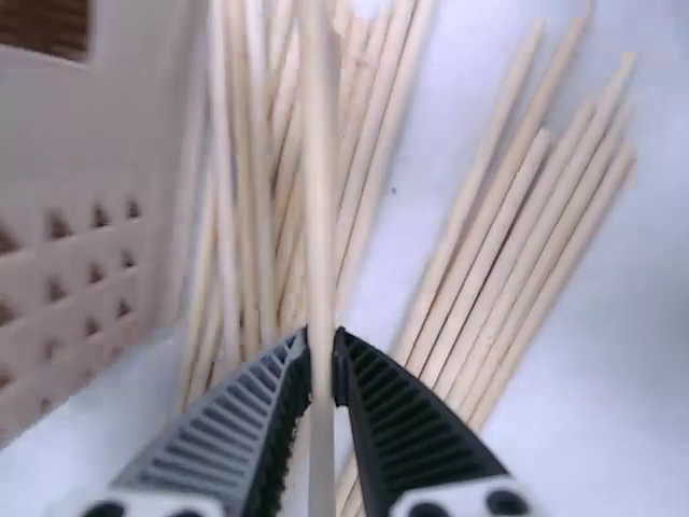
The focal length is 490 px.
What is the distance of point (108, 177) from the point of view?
122 millimetres

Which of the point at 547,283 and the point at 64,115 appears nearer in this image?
the point at 64,115

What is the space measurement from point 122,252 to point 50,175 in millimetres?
39

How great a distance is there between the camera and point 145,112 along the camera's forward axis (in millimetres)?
130

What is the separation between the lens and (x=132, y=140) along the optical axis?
0.418ft

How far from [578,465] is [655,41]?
0.139 metres

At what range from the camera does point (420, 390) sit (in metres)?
0.108

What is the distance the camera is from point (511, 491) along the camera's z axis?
0.078 meters

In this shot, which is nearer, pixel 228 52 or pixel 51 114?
pixel 51 114

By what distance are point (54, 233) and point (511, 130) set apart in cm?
12.2

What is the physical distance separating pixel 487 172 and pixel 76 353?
0.412ft

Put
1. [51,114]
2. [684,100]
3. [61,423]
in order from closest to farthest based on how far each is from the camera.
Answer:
[51,114], [684,100], [61,423]

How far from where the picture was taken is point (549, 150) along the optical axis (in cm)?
14.4

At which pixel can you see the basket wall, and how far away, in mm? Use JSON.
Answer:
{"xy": [75, 270], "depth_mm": 119}

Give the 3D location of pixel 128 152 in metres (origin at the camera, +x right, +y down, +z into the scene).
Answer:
(-0.053, -0.026, 0.127)

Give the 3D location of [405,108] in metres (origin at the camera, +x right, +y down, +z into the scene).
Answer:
(0.021, -0.042, 0.144)

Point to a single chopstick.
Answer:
[320, 194]

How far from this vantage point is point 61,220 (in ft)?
0.359

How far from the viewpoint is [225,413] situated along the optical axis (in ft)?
0.332
